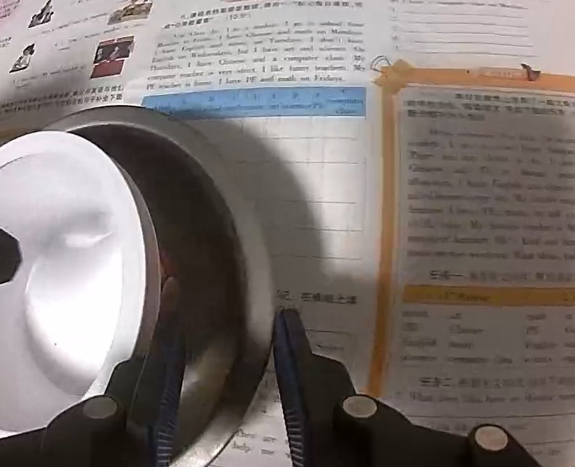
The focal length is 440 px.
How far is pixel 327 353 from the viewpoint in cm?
15.5

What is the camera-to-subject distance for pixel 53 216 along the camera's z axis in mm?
153

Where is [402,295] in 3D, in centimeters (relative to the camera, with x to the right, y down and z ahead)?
(4.2, 2.3, 15.5)

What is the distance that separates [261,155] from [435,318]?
0.095 meters

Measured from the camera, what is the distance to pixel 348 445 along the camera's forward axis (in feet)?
0.245

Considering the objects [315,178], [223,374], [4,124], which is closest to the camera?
[223,374]

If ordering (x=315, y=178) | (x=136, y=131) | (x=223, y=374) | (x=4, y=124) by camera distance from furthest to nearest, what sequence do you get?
(x=4, y=124) → (x=315, y=178) → (x=136, y=131) → (x=223, y=374)

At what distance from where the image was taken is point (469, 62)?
173mm

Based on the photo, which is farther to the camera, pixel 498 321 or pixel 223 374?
pixel 498 321

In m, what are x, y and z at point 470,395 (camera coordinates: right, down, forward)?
(0.067, 0.058, 0.141)

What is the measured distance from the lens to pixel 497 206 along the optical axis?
15.5 centimetres

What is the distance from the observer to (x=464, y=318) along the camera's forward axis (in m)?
0.149

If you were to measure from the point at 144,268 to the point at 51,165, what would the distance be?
0.061 m

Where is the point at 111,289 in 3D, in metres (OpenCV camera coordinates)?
(-0.064, 0.021, 0.150)

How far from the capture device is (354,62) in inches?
7.24

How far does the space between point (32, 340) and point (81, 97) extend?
0.432 ft

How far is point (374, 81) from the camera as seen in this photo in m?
0.179

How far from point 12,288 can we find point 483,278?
18.4 cm

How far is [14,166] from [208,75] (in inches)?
3.97

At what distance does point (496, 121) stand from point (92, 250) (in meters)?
0.170

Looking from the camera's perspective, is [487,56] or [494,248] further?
[487,56]

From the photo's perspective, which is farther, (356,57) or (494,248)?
(356,57)

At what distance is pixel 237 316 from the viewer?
128mm
